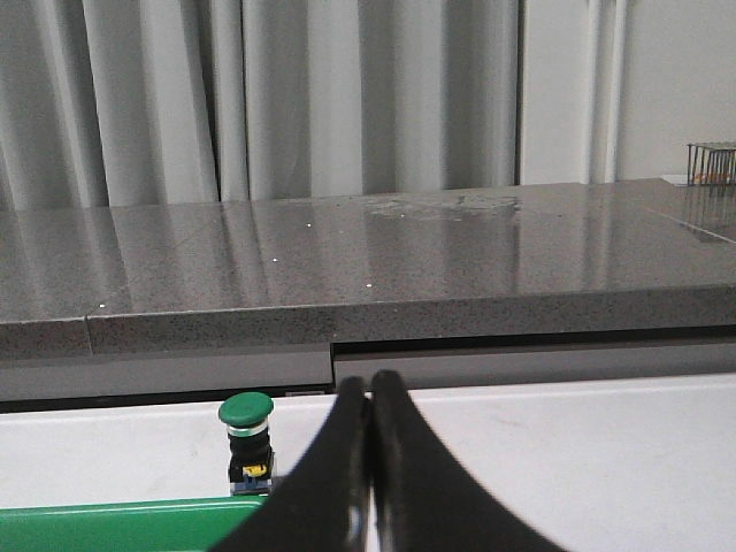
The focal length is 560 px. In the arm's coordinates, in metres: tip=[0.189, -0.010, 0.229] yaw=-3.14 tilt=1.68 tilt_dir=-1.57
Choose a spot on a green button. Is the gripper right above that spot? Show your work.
Green button: pixel (246, 408)
Where the gripper would land: below the picture
Gap right in the picture ≈ -0.099 m
Gap up in the picture ≈ 0.258 m
Picture right, in the arm's axes = (cos(yaw), sin(yaw)) = (cos(-3.14), sin(-3.14)) = (-1.000, -0.002)
Picture up, in the arm's axes = (-sin(yaw), cos(yaw)) = (0.002, -1.000)
Move = gap right * picture right + gap up * picture up = -0.099 * (-1.000, -0.002) + 0.258 * (0.002, -1.000) = (0.100, -0.258) m
Goal = tip + move = (0.189, -0.010) + (0.100, -0.258) = (0.289, -0.268) m
Length of the move = sqrt(0.100^2 + (-0.258)^2) = 0.277 m
Lined up (within 0.02 m)? 0.277 >= 0.02, so no
